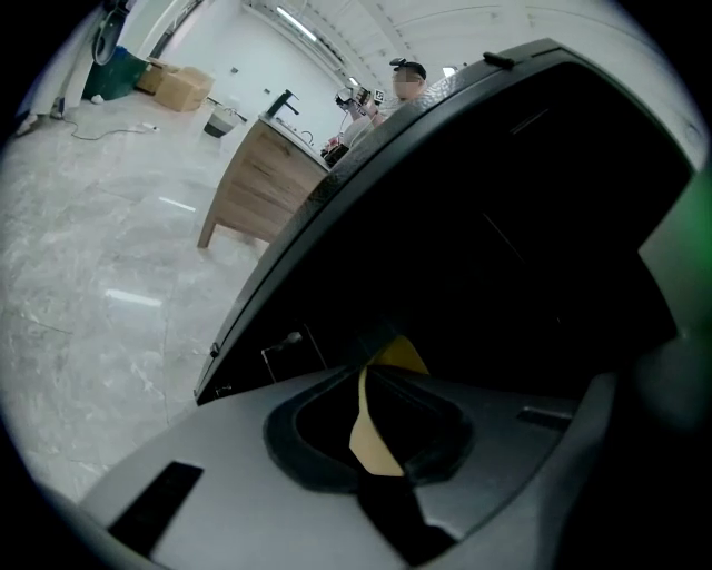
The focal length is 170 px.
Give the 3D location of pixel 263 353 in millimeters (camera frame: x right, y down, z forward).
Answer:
(-120, 88, 187)

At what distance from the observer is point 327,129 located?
297.7cm

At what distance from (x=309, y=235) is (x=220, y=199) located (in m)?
0.87

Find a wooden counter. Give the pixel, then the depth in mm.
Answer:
(261, 184), 646 mm

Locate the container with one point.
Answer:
[399,354]

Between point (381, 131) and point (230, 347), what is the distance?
0.785 ft

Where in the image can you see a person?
(378, 105)

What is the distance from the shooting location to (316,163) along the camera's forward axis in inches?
26.81

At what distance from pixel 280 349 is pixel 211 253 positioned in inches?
38.29

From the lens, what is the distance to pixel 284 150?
22.55 inches

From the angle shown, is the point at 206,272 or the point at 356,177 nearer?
the point at 356,177

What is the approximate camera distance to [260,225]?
819mm

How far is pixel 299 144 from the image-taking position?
645 millimetres

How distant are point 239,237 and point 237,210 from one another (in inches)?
15.78

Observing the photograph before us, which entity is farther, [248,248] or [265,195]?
[248,248]

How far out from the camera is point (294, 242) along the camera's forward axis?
0.346 feet

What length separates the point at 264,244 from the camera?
117.1 cm

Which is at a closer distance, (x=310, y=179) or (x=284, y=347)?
(x=284, y=347)

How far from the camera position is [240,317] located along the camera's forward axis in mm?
140

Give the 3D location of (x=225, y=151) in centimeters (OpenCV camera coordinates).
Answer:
(-166.4, -166.1, 144.1)
